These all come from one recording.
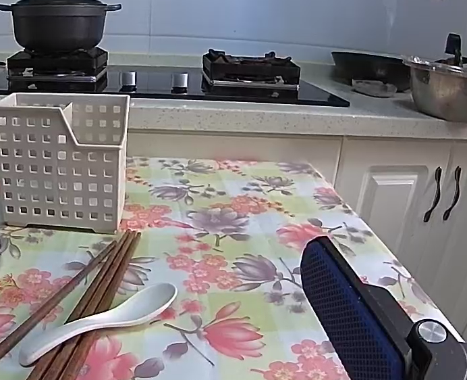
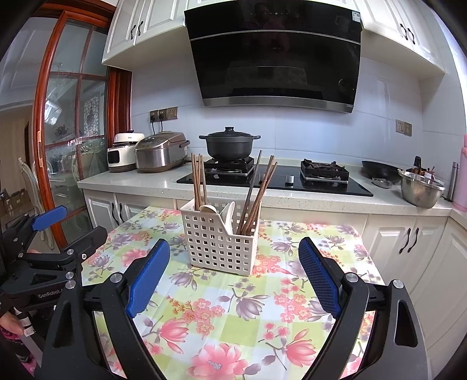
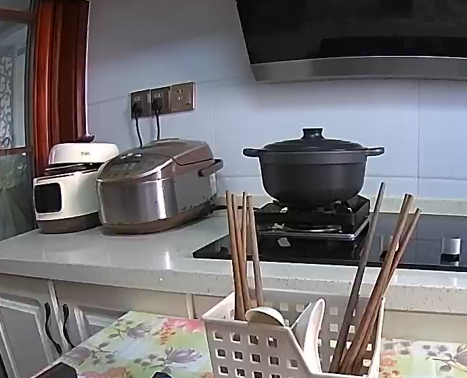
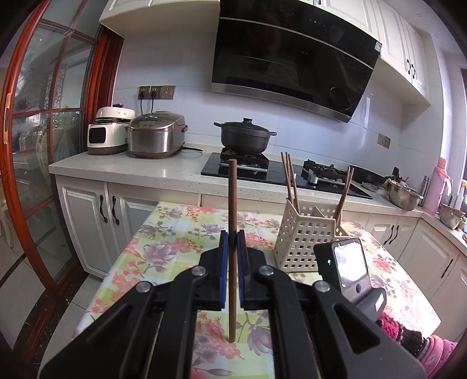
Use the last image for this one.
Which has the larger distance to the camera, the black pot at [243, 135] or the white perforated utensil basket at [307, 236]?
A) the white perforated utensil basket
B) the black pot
B

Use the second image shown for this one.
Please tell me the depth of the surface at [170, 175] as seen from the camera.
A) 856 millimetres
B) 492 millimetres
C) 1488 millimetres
A

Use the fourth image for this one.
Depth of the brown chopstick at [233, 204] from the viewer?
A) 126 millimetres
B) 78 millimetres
A

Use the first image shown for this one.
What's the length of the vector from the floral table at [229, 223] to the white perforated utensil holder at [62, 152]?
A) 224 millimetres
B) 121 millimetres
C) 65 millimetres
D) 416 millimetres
A

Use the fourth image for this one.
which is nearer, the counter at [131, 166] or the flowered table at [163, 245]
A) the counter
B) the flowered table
B

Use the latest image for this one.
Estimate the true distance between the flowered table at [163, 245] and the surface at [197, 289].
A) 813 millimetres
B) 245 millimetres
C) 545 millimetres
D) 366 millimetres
D

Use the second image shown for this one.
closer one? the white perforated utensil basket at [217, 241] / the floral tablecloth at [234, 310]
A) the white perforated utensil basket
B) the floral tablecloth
B

